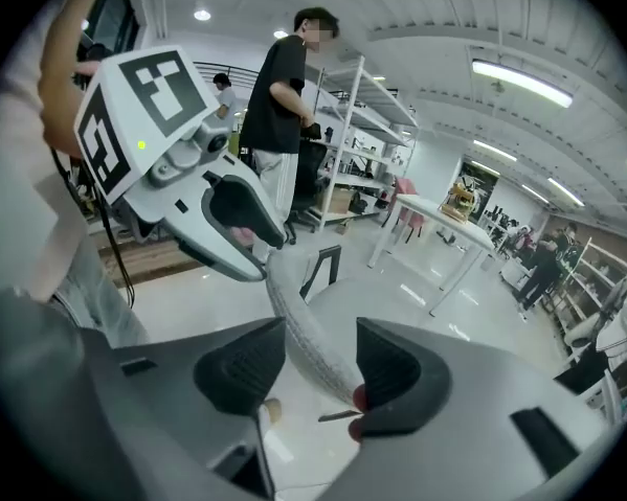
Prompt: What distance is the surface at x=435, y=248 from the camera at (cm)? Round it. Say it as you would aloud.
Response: two hundred thirty-four centimetres

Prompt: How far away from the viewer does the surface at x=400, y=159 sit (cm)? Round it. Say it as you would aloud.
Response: two hundred forty-two centimetres

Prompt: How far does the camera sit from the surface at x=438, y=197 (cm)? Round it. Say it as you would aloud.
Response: four hundred seventy-six centimetres

